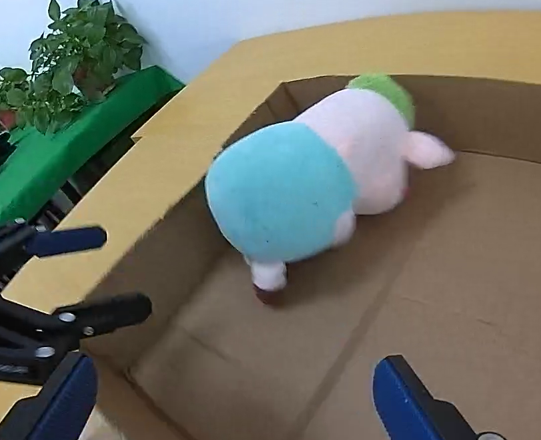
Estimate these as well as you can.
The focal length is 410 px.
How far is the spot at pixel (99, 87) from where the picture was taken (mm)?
1212

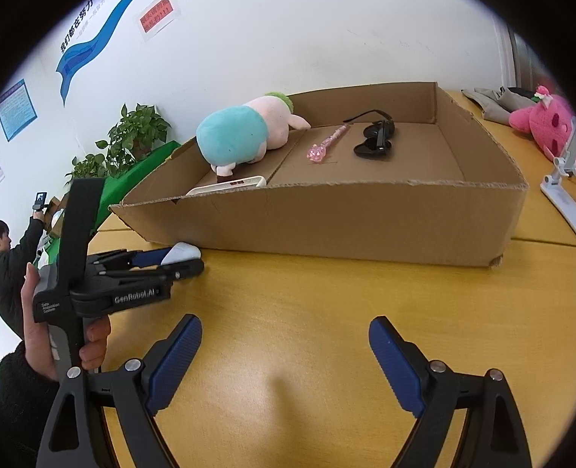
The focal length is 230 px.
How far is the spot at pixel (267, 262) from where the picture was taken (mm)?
211

